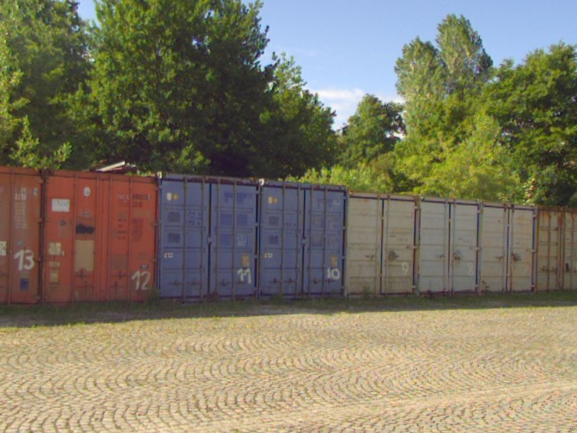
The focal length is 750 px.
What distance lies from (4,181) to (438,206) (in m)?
11.7

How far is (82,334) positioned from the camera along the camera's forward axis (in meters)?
9.97

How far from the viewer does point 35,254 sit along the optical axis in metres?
13.7

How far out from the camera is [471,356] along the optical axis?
10260 mm

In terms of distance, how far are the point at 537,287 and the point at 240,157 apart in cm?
2165

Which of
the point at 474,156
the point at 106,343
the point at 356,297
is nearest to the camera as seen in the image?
the point at 106,343

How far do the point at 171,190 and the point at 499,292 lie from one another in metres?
9.95

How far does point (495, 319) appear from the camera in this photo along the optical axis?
14.3m

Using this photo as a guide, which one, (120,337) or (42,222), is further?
(42,222)

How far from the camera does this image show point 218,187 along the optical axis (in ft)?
53.1

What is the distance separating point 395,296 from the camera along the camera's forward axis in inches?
725

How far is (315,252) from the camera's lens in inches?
703

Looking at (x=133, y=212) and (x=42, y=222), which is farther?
(x=133, y=212)

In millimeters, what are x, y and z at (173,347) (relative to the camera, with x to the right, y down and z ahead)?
(-1478, 1600, 9406)

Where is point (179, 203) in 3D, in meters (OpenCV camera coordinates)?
(-2.30, -0.27, 15.60)

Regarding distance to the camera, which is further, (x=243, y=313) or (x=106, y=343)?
(x=243, y=313)

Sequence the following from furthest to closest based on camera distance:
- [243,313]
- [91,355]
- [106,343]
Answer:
[243,313], [106,343], [91,355]

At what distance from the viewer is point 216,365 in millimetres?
8373

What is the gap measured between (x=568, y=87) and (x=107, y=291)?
4320 cm

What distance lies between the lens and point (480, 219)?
2163 cm

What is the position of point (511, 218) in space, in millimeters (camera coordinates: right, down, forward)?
(6293, 76, 22468)

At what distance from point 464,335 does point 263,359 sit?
4.15m

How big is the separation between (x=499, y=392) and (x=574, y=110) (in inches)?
1804
